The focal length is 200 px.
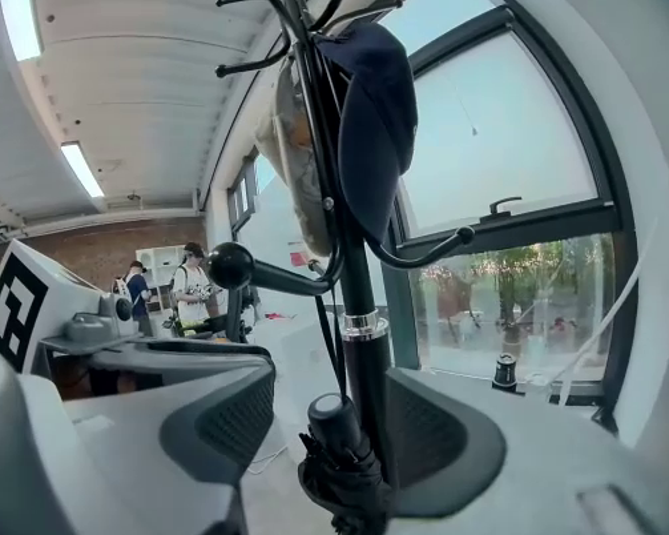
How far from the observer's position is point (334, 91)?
17.2 cm

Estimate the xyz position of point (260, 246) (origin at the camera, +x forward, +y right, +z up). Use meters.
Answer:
(0.754, -0.291, 0.081)

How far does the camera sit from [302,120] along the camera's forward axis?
0.180m

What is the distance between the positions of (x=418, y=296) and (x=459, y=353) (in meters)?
0.336

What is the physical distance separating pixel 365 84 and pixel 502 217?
0.741 meters

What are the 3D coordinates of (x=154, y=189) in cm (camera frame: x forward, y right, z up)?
(242.2, -284.3, 125.0)

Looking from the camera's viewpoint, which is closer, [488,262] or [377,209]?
[377,209]

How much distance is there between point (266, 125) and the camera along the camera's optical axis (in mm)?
169

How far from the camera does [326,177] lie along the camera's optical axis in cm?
17.4

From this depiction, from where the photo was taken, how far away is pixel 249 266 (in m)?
0.087

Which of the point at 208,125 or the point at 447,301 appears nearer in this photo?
the point at 447,301

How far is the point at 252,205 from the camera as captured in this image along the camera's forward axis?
2130mm

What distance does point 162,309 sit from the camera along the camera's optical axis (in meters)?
2.596

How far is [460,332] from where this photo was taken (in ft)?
2.610

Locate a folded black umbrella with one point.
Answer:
(338, 466)

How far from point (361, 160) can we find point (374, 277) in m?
0.933

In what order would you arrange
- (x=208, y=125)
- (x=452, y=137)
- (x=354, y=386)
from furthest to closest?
(x=208, y=125) → (x=452, y=137) → (x=354, y=386)

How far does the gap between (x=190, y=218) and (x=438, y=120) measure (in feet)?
12.758
